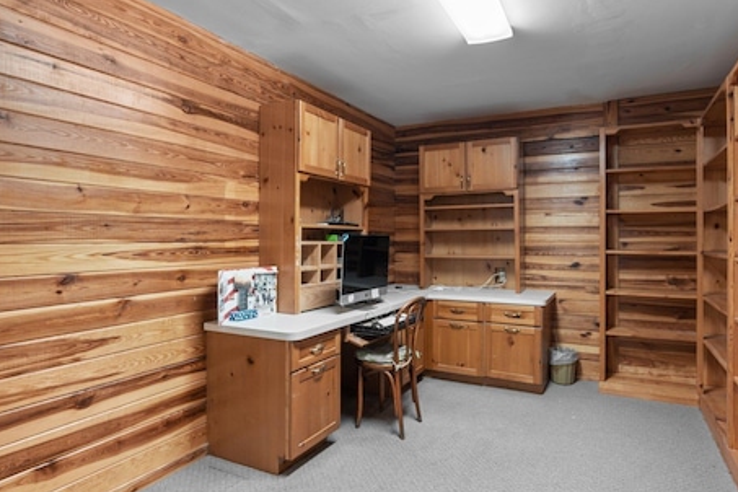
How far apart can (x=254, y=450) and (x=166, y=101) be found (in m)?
1.99

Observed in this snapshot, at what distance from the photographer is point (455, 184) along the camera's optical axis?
14.2ft

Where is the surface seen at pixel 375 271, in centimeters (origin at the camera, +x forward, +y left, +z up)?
(368, -6, -20)

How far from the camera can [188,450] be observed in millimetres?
2705

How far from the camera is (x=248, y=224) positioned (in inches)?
122

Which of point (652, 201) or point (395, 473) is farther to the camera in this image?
point (652, 201)

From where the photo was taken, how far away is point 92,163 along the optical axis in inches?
86.8

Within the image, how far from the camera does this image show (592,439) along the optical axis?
294 cm

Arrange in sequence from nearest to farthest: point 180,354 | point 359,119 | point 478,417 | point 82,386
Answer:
1. point 82,386
2. point 180,354
3. point 478,417
4. point 359,119

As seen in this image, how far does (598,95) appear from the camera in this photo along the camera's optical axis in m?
3.85

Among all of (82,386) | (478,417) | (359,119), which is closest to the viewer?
(82,386)

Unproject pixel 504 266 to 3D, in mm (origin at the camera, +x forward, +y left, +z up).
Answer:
(4459, -1343, -197)

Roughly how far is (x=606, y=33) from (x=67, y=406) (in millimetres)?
3484

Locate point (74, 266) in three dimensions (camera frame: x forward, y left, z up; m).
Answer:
(2.14, 1.33, -0.09)

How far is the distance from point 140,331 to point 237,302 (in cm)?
54

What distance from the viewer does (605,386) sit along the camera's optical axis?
375 centimetres

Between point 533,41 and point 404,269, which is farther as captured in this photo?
point 404,269

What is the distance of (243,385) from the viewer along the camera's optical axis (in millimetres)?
2638

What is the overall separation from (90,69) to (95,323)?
3.92 feet

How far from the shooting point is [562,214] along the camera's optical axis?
4237 millimetres

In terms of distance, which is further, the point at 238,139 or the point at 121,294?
the point at 238,139

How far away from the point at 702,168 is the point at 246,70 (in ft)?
10.8

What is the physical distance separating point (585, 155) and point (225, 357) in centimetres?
351
